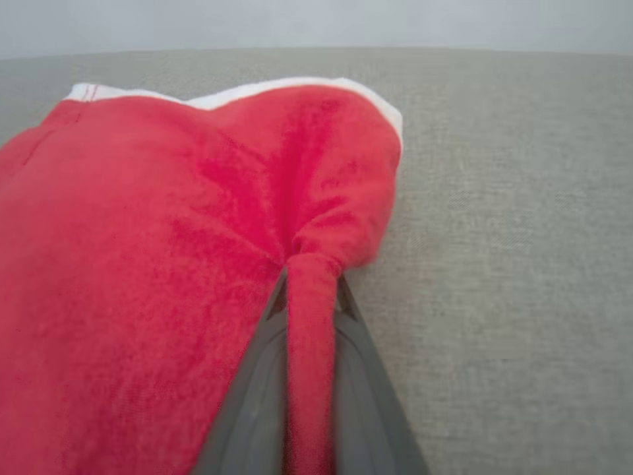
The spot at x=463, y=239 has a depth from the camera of 12.0cm.
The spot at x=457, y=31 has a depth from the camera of 36.5cm.
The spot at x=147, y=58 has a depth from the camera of 25.9cm.
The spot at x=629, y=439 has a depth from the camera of 7.8cm.
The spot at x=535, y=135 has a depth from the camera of 15.1cm.
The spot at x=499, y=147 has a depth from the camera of 14.8cm.
